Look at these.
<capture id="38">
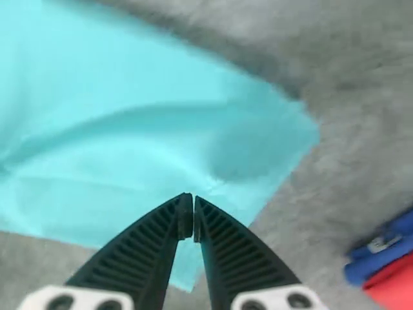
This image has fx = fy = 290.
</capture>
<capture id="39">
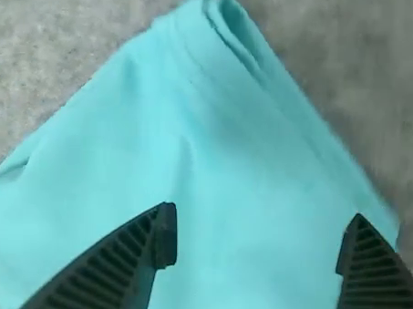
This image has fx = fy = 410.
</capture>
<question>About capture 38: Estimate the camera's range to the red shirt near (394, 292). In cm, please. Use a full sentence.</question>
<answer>Along the camera's viewing axis, the red shirt near (394, 292) is 18.9cm out.</answer>
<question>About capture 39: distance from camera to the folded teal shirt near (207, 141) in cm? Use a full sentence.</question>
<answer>From where the picture was taken, the folded teal shirt near (207, 141) is about 17.5cm away.</answer>
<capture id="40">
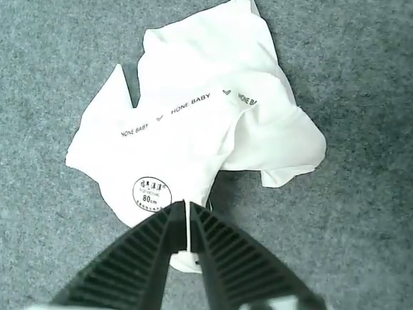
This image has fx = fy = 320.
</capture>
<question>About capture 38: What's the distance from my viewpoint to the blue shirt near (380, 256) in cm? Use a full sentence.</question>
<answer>The depth of the blue shirt near (380, 256) is 19.5cm.</answer>
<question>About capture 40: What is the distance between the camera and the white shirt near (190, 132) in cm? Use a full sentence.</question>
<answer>The distance from the camera to the white shirt near (190, 132) is 20.2cm.</answer>
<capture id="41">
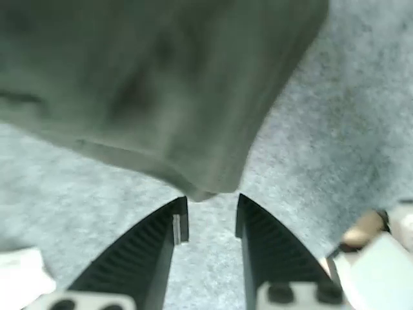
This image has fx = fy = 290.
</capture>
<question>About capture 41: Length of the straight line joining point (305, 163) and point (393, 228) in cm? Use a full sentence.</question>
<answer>The real-world distance between point (305, 163) and point (393, 228) is approximately 9.4cm.</answer>
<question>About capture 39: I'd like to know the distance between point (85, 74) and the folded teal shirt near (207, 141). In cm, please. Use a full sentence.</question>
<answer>Taking depth into account, point (85, 74) and the folded teal shirt near (207, 141) are 6.4cm apart.</answer>
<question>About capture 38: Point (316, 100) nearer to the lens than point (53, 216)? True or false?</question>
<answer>True.</answer>
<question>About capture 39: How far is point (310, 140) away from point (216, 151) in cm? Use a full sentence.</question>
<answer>The distance from point (310, 140) to point (216, 151) is 4.2cm.</answer>
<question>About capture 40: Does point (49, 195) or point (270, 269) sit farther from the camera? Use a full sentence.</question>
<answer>Ranking point (49, 195) and point (270, 269) by depth, the farther comes out as point (49, 195).</answer>
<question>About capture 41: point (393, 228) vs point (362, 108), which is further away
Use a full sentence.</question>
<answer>Of point (393, 228) and point (362, 108), the more remote from the camera is point (393, 228).</answer>
